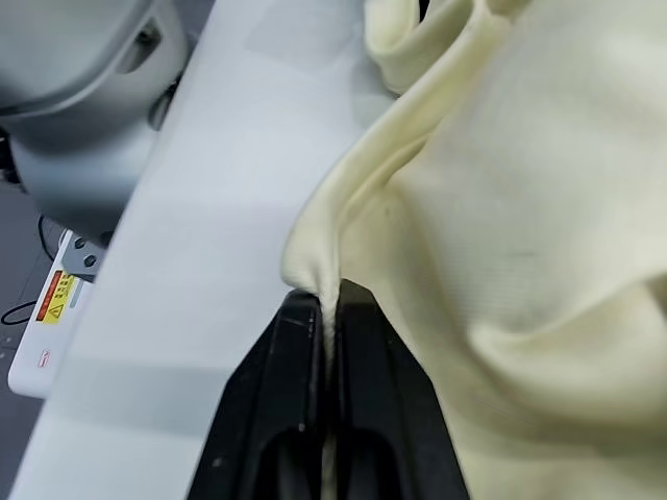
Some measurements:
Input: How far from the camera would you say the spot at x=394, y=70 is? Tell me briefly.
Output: Around 112 mm.
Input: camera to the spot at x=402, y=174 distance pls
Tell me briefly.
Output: 101 mm.
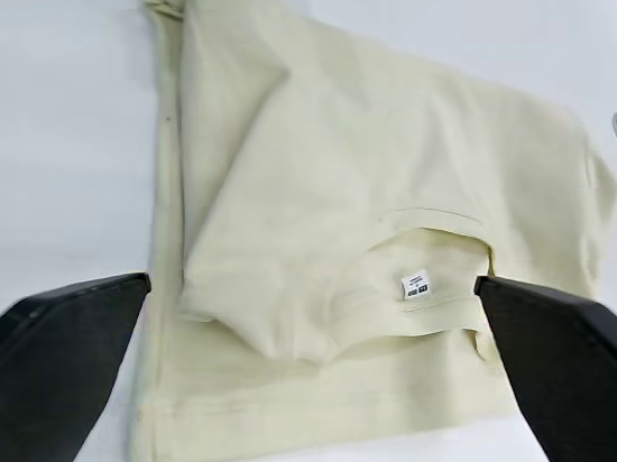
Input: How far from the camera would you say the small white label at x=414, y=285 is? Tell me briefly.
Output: Around 199 mm.
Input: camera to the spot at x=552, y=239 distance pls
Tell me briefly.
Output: 250 mm.
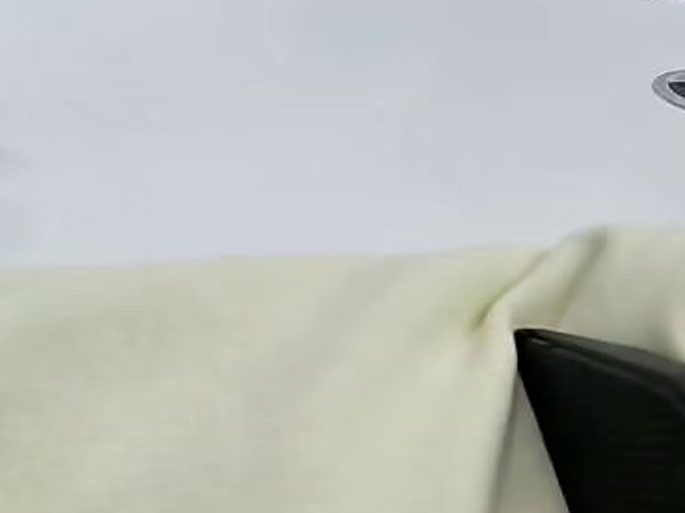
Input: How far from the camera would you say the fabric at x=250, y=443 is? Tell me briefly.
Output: Around 83 mm.
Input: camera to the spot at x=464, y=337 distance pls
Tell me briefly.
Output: 104 mm.
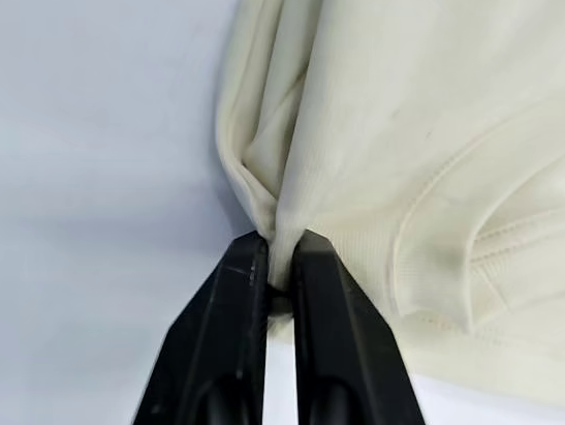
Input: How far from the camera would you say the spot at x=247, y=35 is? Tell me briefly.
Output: Around 88 mm.
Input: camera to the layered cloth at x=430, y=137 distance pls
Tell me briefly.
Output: 94 mm.
